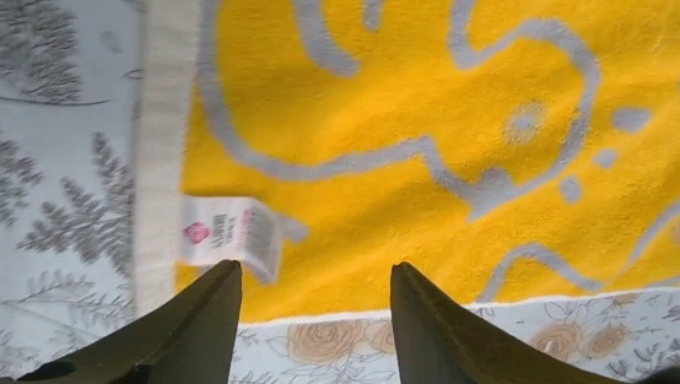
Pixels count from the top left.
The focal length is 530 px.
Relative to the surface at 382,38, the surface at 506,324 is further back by 10.9 cm.
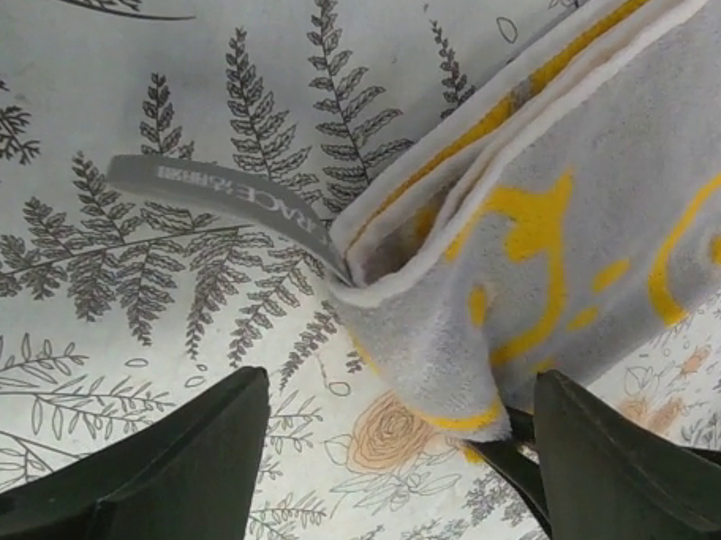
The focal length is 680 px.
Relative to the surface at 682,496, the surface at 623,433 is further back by 2.5 cm.
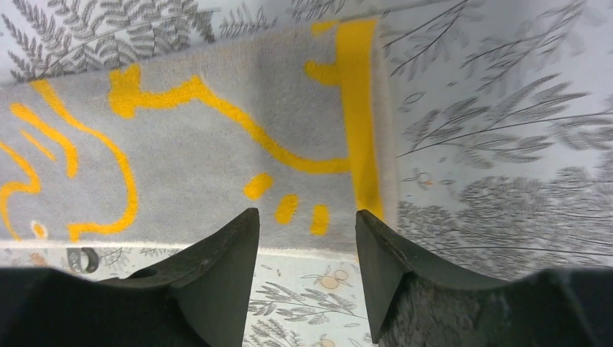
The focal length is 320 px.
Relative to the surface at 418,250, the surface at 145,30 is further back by 7.0 cm.
